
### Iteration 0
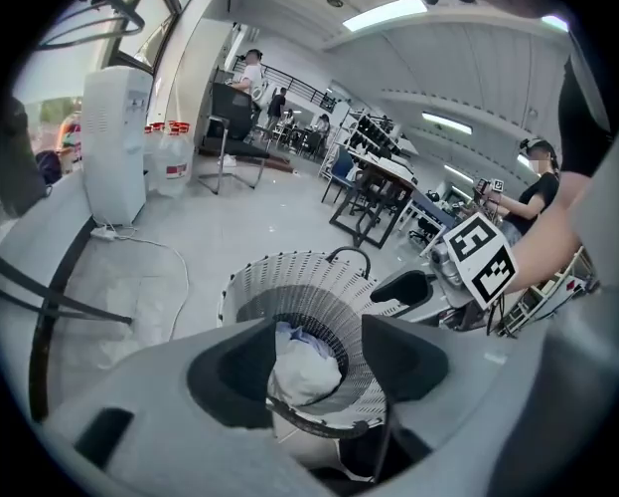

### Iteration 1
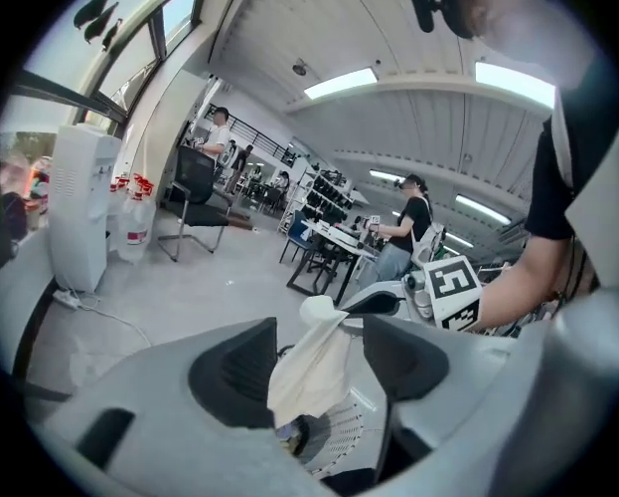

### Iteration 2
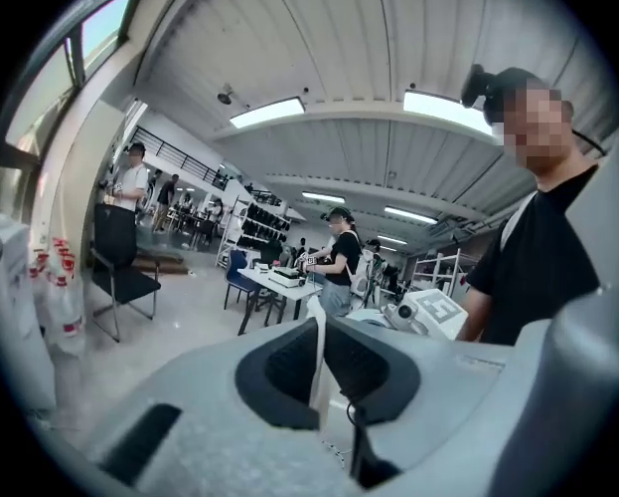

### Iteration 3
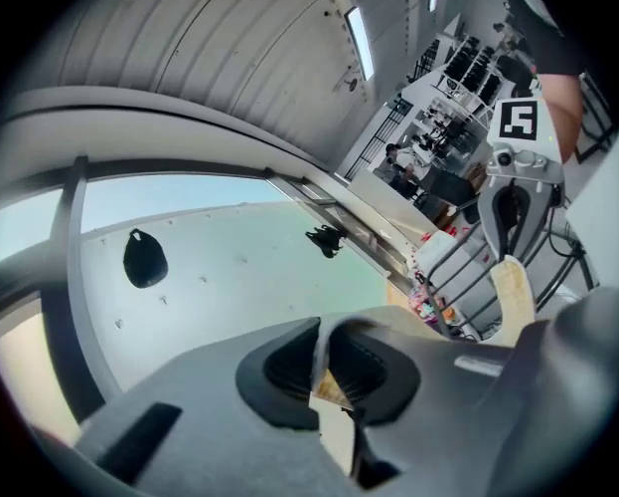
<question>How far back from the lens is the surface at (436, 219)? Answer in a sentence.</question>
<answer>The depth at the surface at (436, 219) is 95.8 inches.</answer>
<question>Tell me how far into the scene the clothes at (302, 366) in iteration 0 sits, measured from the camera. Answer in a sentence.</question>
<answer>Looking through the camera, the clothes at (302, 366) in iteration 0 is about 16.0 inches away.</answer>
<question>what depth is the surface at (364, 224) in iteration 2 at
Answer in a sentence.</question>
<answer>Along the camera's viewing axis, the surface at (364, 224) in iteration 2 is 180.8 inches out.</answer>
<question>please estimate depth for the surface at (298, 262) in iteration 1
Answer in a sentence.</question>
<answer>The surface at (298, 262) in iteration 1 appears at a camera distance of 101.5 inches.</answer>
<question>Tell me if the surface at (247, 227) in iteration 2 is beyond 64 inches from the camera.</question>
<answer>yes</answer>
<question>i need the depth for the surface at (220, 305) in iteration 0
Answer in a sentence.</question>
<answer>The distance from the camera to the surface at (220, 305) in iteration 0 is 8.2 inches.</answer>
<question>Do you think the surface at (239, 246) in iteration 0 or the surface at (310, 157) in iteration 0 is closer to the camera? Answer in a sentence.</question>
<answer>Of the surface at (239, 246) in iteration 0 and the surface at (310, 157) in iteration 0, the one in front from the camera's view is the surface at (239, 246) in iteration 0.</answer>
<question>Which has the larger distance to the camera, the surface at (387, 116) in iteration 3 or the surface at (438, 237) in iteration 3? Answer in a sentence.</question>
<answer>Between the surface at (387, 116) in iteration 3 and the surface at (438, 237) in iteration 3, the more distant from the lens is the surface at (387, 116) in iteration 3.</answer>
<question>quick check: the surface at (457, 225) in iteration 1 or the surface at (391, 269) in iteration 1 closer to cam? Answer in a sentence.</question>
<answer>Of the surface at (457, 225) in iteration 1 and the surface at (391, 269) in iteration 1, the shallower in depth is the surface at (391, 269) in iteration 1.</answer>
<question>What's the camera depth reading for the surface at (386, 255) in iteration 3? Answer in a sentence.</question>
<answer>Measured from the camera, the surface at (386, 255) in iteration 3 is 83.4 inches away.</answer>
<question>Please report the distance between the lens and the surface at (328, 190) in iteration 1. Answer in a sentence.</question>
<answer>From the lens, the surface at (328, 190) in iteration 1 is about 155.8 inches away.</answer>
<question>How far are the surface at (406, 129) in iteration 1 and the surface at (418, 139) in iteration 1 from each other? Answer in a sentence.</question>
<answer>In the real scene, the surface at (406, 129) in iteration 1 and the surface at (418, 139) in iteration 1 are separated by 11.1 inches, point to point.</answer>
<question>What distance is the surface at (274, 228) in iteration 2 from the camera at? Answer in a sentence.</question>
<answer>Looking through the camera, the surface at (274, 228) in iteration 2 is about 176.9 inches away.</answer>
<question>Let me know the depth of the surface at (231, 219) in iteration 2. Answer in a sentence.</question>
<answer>The surface at (231, 219) in iteration 2 lies at roughly 142.9 inches from the camera.</answer>
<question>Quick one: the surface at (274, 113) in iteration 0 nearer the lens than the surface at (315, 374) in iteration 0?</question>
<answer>no</answer>
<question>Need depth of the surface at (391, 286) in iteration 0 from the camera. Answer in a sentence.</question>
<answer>The camera sees the surface at (391, 286) in iteration 0 at a depth of 9.0 inches.</answer>
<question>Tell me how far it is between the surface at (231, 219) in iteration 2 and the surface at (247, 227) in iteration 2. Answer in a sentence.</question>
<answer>As the crow flies, the surface at (231, 219) in iteration 2 to the surface at (247, 227) in iteration 2 is 21.0 inches.</answer>
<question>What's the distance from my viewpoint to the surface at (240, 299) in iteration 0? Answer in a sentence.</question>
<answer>The photo places the surface at (240, 299) in iteration 0 at a depth of 13.1 inches.</answer>
